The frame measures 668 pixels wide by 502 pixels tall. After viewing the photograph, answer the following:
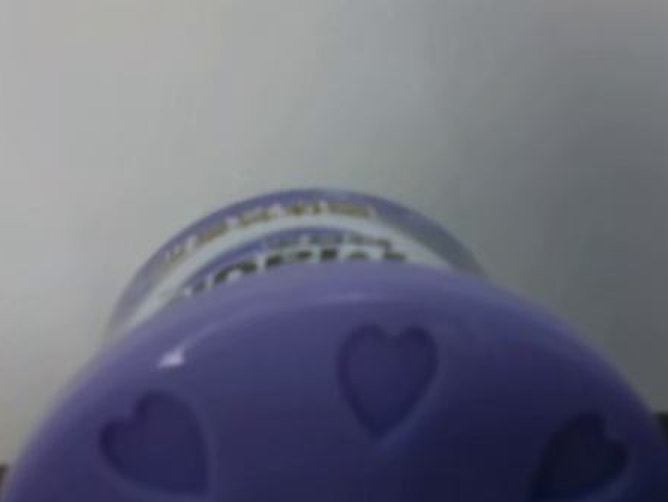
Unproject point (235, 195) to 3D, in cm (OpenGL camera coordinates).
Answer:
(-1.7, 0.9, -15.3)

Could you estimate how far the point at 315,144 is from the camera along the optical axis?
15.1 centimetres

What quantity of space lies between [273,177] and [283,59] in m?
0.020

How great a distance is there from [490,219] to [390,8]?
0.039m

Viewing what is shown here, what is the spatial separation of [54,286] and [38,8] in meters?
0.046

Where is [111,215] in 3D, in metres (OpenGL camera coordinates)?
(-0.038, 0.006, -0.154)

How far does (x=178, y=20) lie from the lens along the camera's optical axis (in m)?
0.148

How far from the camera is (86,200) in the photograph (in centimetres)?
15.4

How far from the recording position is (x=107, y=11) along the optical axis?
14.8 centimetres

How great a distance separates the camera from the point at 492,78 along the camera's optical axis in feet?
0.488

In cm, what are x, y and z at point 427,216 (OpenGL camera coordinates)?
(1.6, 0.6, -15.4)

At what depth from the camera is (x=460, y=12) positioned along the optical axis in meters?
0.147

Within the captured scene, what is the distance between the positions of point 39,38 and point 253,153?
0.039 metres

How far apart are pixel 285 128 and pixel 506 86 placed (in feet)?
0.122

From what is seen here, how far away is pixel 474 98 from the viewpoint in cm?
14.9

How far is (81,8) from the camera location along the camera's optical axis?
14.8cm

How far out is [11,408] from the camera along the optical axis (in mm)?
161

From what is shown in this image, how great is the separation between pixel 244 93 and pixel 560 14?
2.07 inches
